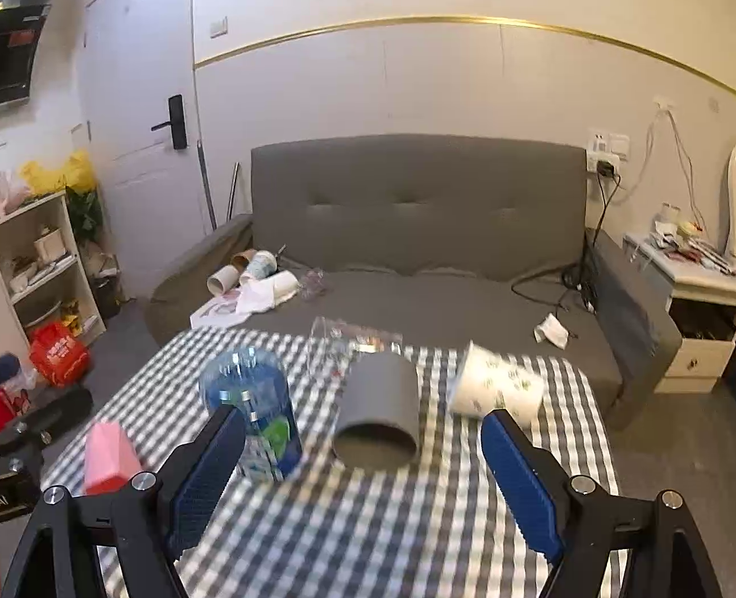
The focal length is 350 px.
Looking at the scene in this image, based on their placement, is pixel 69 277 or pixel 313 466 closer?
pixel 313 466

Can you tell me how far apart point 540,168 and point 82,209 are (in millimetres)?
2079

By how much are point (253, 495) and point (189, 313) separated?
2.803 ft

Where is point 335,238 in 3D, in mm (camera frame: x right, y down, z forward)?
(-108, -203, 1170)

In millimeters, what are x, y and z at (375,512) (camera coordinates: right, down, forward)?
(7, 172, 245)

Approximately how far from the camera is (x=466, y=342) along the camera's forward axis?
2.586 feet

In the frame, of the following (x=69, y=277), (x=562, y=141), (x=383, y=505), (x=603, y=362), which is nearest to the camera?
(x=383, y=505)

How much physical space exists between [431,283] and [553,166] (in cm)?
54.4

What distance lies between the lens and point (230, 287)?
1087 mm

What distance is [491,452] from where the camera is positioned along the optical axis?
0.10 metres

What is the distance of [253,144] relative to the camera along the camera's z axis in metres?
1.23

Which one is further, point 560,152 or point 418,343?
point 560,152

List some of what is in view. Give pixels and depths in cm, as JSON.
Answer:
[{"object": "grey cup", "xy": [378, 402], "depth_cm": 27.1}, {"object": "white patterned cup", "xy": [498, 382], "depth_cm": 29.5}, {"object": "pink cup", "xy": [108, 456], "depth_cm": 21.8}, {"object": "blue bottle", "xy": [256, 405], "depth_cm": 23.6}, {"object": "grey sofa", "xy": [421, 230], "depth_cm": 109.3}]

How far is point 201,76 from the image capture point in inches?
44.33

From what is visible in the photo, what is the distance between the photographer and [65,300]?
139.5 cm

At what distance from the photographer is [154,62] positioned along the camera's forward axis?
43.92 inches

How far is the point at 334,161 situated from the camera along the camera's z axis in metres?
1.10

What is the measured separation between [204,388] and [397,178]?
97.0 centimetres
